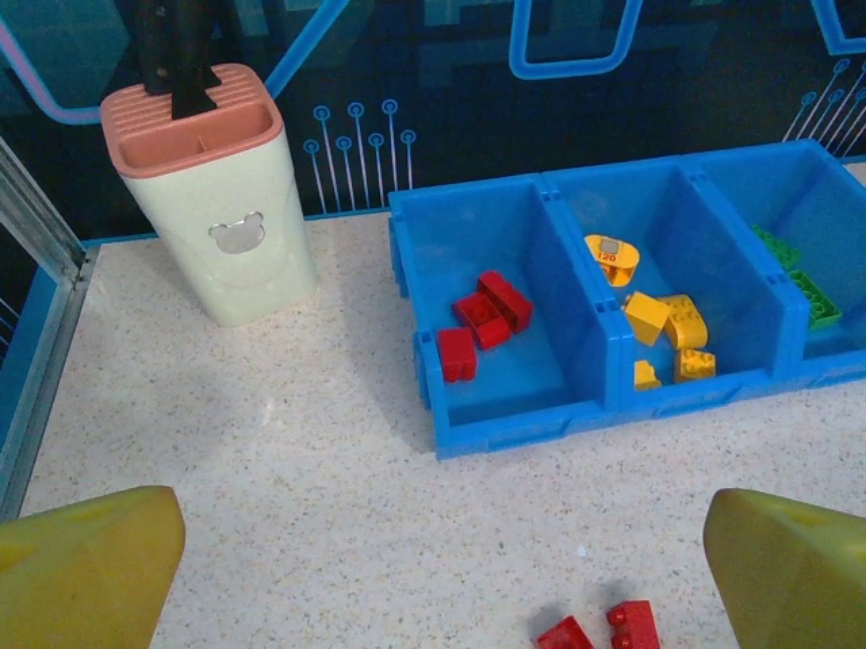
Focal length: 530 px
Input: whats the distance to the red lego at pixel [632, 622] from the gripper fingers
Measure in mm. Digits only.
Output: 347
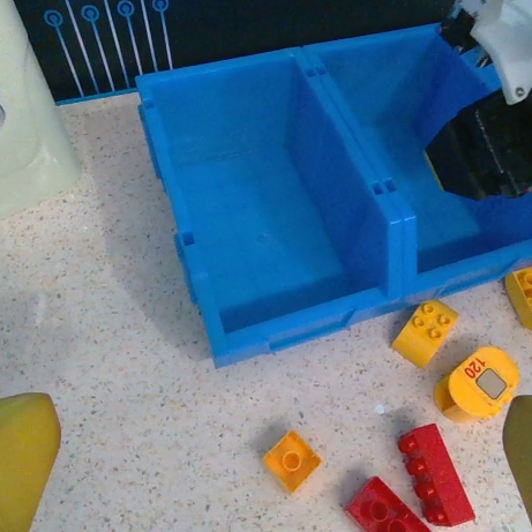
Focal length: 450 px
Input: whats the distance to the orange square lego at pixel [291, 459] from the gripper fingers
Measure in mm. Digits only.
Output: 258
